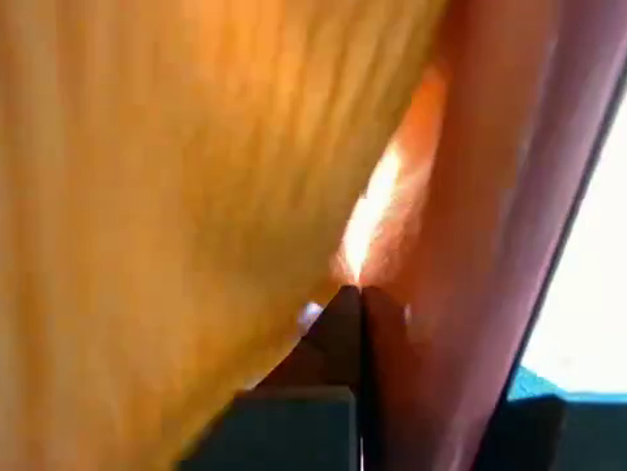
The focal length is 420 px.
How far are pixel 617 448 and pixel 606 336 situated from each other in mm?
239

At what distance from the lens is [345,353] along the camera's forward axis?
7.0 centimetres

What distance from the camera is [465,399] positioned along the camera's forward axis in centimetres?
5.6

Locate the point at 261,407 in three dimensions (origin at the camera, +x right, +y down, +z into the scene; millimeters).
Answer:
(-5, 16, 39)

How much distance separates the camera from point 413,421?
62 mm

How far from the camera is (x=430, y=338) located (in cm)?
6.2

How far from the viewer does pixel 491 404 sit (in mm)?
52

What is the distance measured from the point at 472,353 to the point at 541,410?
0.013 metres

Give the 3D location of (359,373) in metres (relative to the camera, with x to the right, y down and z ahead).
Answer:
(0.007, 0.022, 0.066)

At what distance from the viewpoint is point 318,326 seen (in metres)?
0.081

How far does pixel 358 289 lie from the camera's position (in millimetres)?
103

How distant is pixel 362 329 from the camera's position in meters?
0.084
